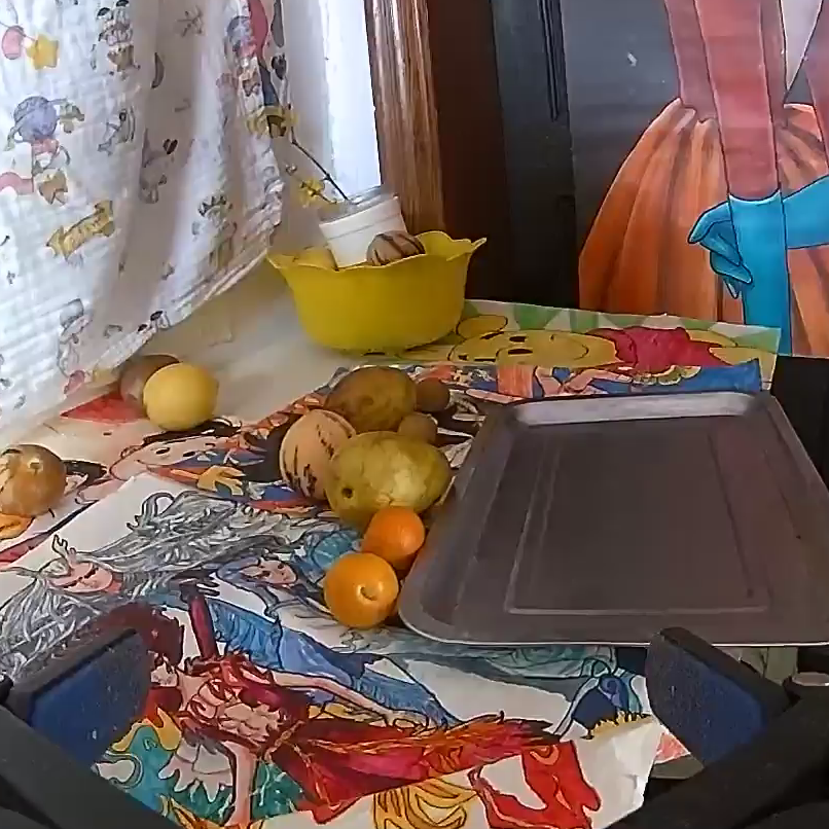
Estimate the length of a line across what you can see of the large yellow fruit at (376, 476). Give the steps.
Actual size: about 6.5 cm
Endpoints: (327, 490), (444, 458)
Size in the image = sqrt((444 - 327)^2 + (490 - 458)^2) = 121 px
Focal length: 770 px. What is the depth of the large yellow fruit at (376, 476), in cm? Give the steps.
Depth = focal length * actual size / size in the image = 770 * 6.5 / 121 = 41.4 cm
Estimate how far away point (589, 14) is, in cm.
89.5
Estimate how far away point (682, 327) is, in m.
0.76
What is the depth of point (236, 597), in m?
0.34
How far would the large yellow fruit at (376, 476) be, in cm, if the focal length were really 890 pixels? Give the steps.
Depth = focal length * actual size / size in the image = 890 * 6.5 / 121 = 47.8 cm
